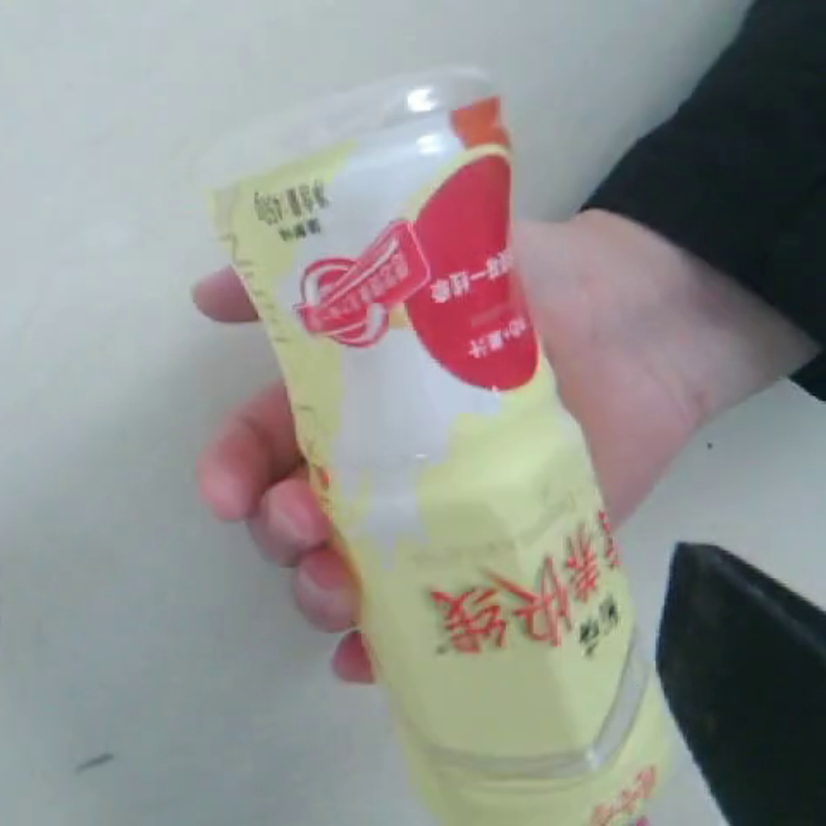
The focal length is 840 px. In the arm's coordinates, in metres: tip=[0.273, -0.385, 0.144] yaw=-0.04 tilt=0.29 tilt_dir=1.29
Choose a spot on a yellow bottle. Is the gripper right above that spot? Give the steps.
Yellow bottle: at (506, 587)
Going straight down, the gripper lands at: (322, 521)
Gap right in the image ≈ 0.026 m
Gap up in the image ≈ -0.001 m
Image right, in the arm's axes = (cos(yaw), sin(yaw)) = (cos(-0.04), sin(-0.04)) = (0.999, -0.040)
Image up, in the arm's axes = (-sin(yaw), cos(yaw)) = (0.040, 0.999)
Move = gap right × image right + gap up × image up = 0.026 × (0.999, -0.040) + (-0.001) × (0.040, 0.999) = (0.026, -0.002) m
New position = tip + move = (0.273, -0.385) + (0.026, -0.002) = (0.299, -0.387) m
Distance to move = √(0.026² + (-0.002)²) = 0.026 m
Lined up (within 0.02 m)? 0.026 ≥ 0.02, so no
